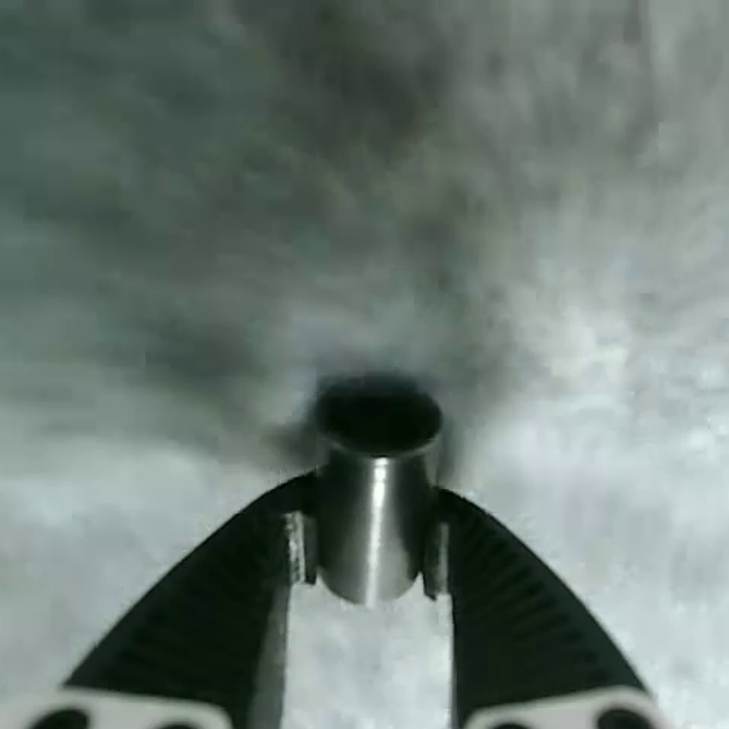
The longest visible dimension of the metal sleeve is 0.040m.
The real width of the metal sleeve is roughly 0.020m.
